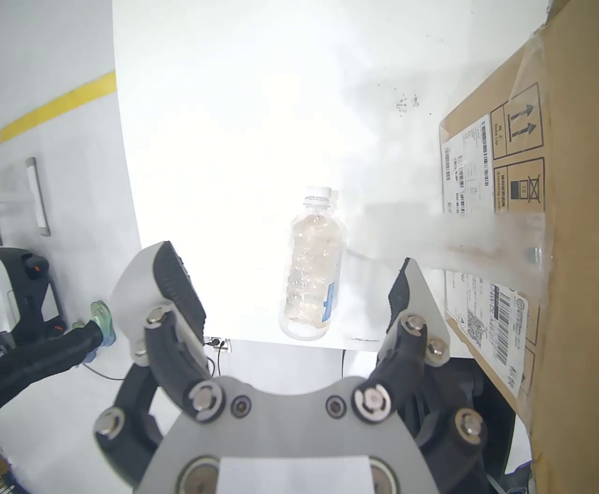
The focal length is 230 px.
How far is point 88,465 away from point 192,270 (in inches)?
112.32

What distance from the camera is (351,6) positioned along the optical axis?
23.6 centimetres

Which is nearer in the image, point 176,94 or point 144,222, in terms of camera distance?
point 176,94

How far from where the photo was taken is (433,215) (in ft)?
0.852

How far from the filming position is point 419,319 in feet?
0.287

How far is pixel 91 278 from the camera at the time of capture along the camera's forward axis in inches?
50.87

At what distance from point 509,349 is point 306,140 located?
28.1 cm

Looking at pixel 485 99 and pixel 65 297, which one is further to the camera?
pixel 65 297

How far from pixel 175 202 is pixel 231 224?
0.100 m

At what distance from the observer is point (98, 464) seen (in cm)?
166.2

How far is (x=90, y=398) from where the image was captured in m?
1.512

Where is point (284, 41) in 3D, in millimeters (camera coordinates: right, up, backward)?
(-10, 254, -261)

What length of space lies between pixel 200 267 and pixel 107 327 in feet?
4.590

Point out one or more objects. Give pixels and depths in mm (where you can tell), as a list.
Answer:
- white table (243, 117): 292 mm
- clear plastic bottle (311, 276)

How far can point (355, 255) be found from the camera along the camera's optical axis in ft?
0.961

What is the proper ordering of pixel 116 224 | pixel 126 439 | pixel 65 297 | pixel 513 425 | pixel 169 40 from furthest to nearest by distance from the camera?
pixel 65 297
pixel 116 224
pixel 513 425
pixel 169 40
pixel 126 439

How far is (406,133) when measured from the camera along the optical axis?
251 mm

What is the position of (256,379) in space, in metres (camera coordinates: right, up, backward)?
(-0.185, -0.668, -1.131)
